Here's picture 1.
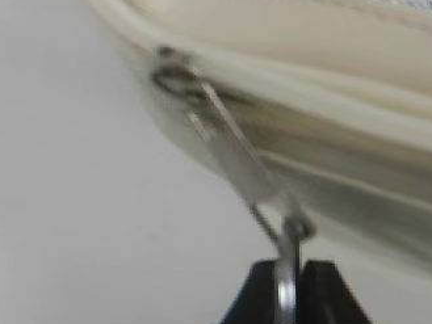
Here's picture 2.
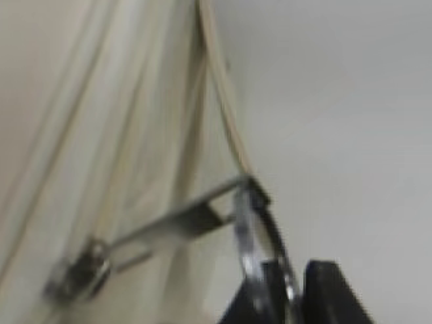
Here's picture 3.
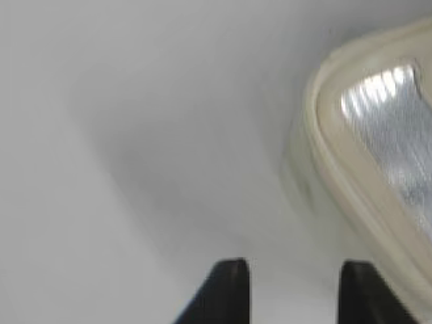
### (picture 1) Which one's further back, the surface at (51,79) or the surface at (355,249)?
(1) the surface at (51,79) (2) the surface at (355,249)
1

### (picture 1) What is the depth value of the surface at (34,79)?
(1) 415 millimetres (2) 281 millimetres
2

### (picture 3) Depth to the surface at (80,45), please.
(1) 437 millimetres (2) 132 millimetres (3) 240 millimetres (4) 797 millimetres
1

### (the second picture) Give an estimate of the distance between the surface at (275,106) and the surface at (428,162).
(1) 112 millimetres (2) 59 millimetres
2

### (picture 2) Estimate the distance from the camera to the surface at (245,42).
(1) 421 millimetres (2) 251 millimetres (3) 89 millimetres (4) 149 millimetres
2

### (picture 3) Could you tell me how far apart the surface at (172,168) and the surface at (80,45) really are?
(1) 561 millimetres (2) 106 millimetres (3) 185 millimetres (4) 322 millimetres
2

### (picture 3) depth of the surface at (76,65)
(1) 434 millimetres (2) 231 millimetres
1

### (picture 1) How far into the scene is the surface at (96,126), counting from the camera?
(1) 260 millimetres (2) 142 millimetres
1

